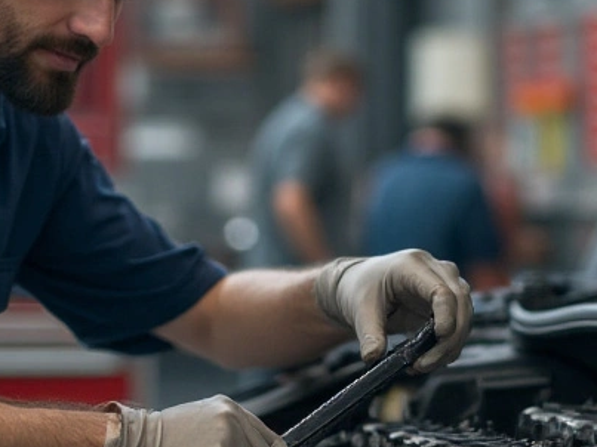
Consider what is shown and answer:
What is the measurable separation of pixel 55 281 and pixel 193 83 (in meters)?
9.97

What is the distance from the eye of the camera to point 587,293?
1.98m

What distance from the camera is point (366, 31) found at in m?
9.42

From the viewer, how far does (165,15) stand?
39.2ft

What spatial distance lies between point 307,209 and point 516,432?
3770 millimetres

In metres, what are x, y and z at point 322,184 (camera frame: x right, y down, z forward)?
(0.09, -0.14, 5.73)

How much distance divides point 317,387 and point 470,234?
11.0 ft

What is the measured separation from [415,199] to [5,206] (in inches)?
132

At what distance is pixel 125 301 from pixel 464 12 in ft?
22.7

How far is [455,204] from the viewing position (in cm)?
511

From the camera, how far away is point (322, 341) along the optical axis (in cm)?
202

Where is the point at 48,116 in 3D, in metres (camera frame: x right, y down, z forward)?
(-0.29, -0.13, 1.83)

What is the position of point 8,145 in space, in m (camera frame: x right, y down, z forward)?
(-0.36, -0.09, 1.90)

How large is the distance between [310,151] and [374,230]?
2.05 feet

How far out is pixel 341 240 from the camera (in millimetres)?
6620

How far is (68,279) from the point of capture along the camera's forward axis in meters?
2.09

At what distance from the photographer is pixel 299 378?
6.26ft

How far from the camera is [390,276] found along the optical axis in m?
1.86
